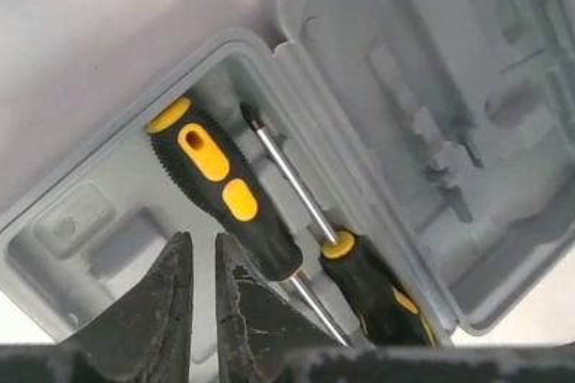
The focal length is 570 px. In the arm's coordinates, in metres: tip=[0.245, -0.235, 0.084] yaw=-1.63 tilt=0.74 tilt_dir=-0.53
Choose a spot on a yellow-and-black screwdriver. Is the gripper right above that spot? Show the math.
Yellow-and-black screwdriver: pixel (195, 150)
Spot straight below the gripper: (133, 187)
Gap right in the image ≈ 0.016 m
Gap up in the image ≈ 0.017 m
Image right, in the arm's axes = (cos(yaw), sin(yaw)) = (cos(-1.63), sin(-1.63)) = (-0.059, -0.998)
Image up, in the arm's axes = (-sin(yaw), cos(yaw)) = (0.998, -0.059)
Move = gap right · image right + gap up · image up = 0.016 · (-0.059, -0.998) + 0.017 · (0.998, -0.059) = (0.016, -0.017) m
New position = tip + move = (0.245, -0.235) + (0.016, -0.017) = (0.261, -0.252) m
Length of the move = √(0.016² + (-0.017)²) = 0.023 m
Lined up (within 0.02 m)? 0.023 ≥ 0.02, so no
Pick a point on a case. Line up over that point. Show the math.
Case: pixel (428, 95)
Spot straight below the gripper: (133, 187)
Gap right in the image ≈ 0.130 m
Gap up in the image ≈ 0.030 m
Image right, in the arm's axes = (cos(yaw), sin(yaw)) = (cos(-1.63), sin(-1.63)) = (-0.059, -0.998)
Image up, in the arm's axes = (-sin(yaw), cos(yaw)) = (0.998, -0.059)
Move = gap right · image right + gap up · image up = 0.130 · (-0.059, -0.998) + 0.030 · (0.998, -0.059) = (0.022, -0.132) m
New position = tip + move = (0.245, -0.235) + (0.022, -0.132) = (0.267, -0.367) m
Length of the move = √(0.022² + (-0.132)²) = 0.134 m
Lined up already (within 0.02 m)? 0.134 ≥ 0.02, so no
